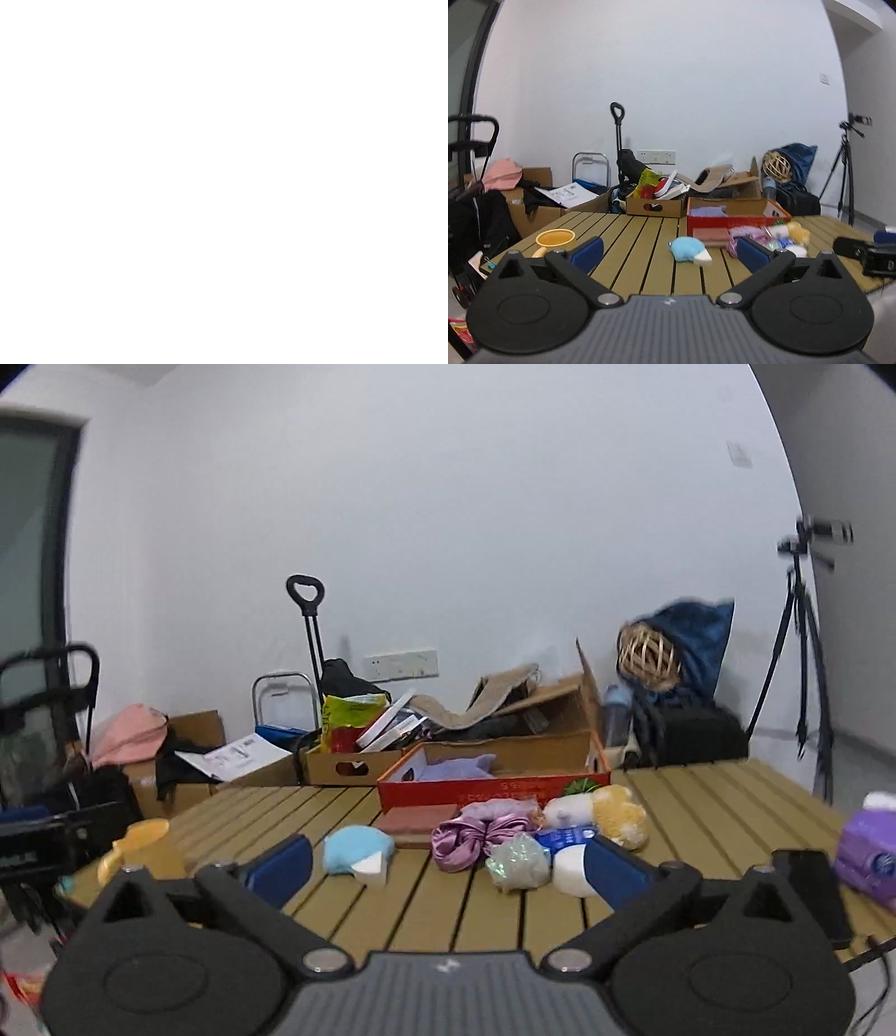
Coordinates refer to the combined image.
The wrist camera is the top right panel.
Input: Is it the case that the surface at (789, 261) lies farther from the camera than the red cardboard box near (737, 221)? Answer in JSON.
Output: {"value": false}
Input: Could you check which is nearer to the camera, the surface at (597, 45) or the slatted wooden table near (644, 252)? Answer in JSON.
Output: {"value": "slatted wooden table near (644, 252)"}
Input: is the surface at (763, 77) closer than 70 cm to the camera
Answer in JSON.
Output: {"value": false}
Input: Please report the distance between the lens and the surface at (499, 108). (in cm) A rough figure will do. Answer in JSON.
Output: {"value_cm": 143}
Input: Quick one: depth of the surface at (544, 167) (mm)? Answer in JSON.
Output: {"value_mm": 1474}
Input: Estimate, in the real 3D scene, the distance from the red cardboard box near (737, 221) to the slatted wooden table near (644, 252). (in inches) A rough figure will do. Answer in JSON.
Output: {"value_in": 11}
